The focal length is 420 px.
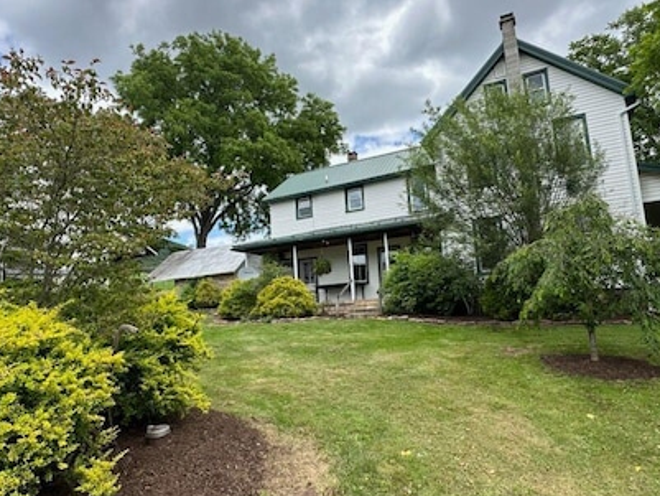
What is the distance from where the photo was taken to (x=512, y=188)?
10.9 meters

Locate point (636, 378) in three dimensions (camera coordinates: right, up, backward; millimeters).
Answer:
(4391, -1868, -5984)

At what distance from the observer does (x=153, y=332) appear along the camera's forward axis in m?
4.35

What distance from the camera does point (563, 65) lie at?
13.5 m

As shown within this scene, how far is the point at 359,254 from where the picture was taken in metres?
17.4

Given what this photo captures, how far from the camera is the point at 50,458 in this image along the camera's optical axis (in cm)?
261

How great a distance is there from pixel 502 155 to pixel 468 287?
375 centimetres

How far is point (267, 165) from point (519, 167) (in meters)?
20.7

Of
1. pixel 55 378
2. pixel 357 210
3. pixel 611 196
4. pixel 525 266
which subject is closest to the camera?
pixel 55 378

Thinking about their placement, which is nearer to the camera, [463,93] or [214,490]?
[214,490]

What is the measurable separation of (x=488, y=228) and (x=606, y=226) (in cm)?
483

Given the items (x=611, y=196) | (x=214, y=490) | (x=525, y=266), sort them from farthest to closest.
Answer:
(x=611, y=196), (x=525, y=266), (x=214, y=490)

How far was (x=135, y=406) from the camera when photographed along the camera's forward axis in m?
4.16

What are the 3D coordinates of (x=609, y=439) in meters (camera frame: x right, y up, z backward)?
(2.85, -1.95, -4.24)

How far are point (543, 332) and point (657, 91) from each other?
40.2ft

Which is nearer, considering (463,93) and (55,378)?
(55,378)

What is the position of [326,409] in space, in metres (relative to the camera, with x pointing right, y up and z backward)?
(-0.04, -2.02, -5.21)

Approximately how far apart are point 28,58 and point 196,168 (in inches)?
72.3

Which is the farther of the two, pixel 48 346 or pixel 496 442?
pixel 496 442

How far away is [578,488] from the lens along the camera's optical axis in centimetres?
338

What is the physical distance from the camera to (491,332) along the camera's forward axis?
9.87 meters

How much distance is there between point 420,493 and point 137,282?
11.3 feet

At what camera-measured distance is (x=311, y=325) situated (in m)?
12.3
